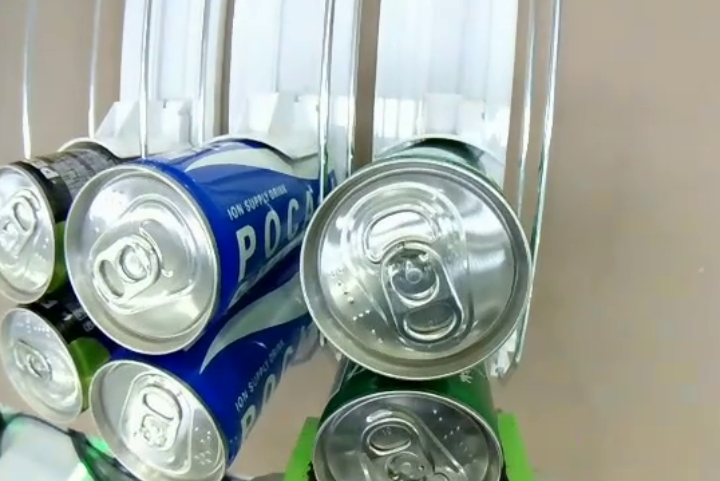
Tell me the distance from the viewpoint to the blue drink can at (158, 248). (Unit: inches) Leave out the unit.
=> 4.2
